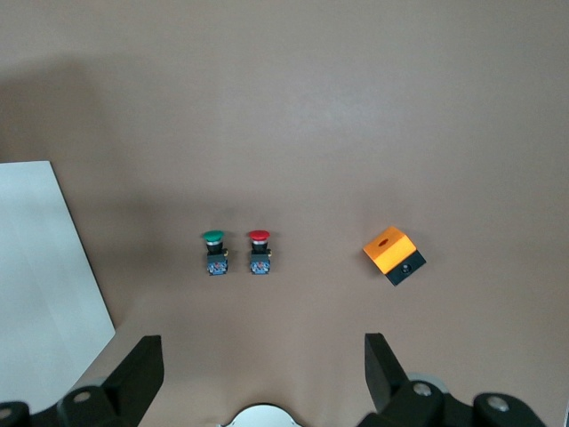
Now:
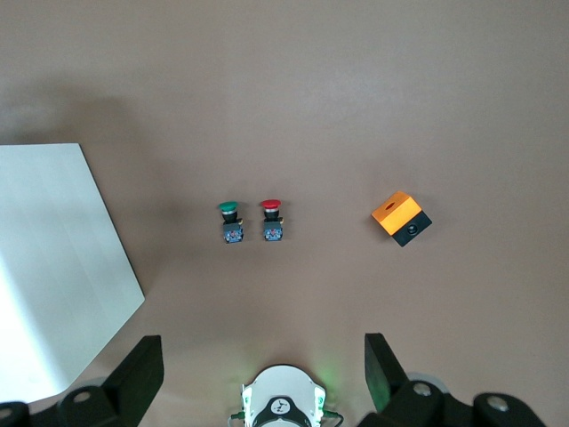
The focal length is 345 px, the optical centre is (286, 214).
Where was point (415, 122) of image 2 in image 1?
[411, 157]
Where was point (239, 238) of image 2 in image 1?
[224, 271]
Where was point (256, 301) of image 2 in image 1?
[238, 336]
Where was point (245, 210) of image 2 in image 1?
[231, 240]
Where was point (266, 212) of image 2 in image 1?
[253, 243]
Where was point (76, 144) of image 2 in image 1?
[47, 162]
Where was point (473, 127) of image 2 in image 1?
[468, 165]
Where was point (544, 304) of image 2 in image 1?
[530, 344]
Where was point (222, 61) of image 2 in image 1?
[214, 83]
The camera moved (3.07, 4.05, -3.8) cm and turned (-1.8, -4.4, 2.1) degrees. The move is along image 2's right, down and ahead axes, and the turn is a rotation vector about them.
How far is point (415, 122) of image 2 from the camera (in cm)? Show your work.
Same point in image 1: (411, 157)
Lens distortion: small
Corrected for the turn = (411, 157) rotated by (1.8, 4.4, -2.1) degrees = (440, 139)
Shift in x = 440 - 415 = 25 px
Pixels from centre = 440 - 286 = 154 px
Depth = (focal length * move right - pixels from centre * move ahead) / shift = (345 * 3.07 - 154 * (-3.8)) / 25 = (1059.15 - (-585.2)) / 25 = 1644.35 / 25 = 65.8 cm
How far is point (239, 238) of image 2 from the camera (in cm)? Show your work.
Same point in image 1: (224, 271)
Lens distortion: small
Corrected for the turn = (224, 271) rotated by (1.8, 4.4, -2.1) degrees = (253, 261)
Shift in y = 261 - 238 = 23 px
Pixels from centre = 261 - 214 = 47 px
Depth = (focal length * move down - pixels from centre * move ahead) / shift = (345 * 4.05 - 47 * (-3.8)) / 23 = (1397.25 - (-178.6)) / 23 = 1575.85 / 23 = 68.5 cm
